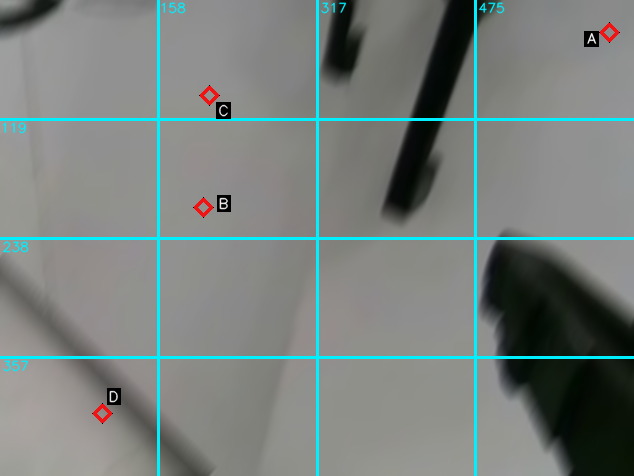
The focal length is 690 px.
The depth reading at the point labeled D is eight hundred thirty-three millimetres.
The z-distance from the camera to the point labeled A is two hundred eighty-eight millimetres.
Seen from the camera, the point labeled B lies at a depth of five hundred nineteen millimetres.
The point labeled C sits four hundred sixty-six millimetres from the camera.
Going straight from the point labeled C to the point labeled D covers five hundred twenty-seven millimetres.
